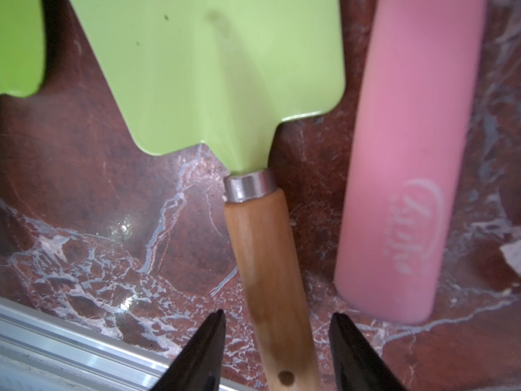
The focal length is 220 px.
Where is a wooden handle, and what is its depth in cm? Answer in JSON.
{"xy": [268, 256], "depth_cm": 7.5}
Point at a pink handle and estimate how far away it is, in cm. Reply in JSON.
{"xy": [404, 169], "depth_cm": 4.8}
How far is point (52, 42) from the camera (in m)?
0.079
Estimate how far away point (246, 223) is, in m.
0.073
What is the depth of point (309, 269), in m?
0.103
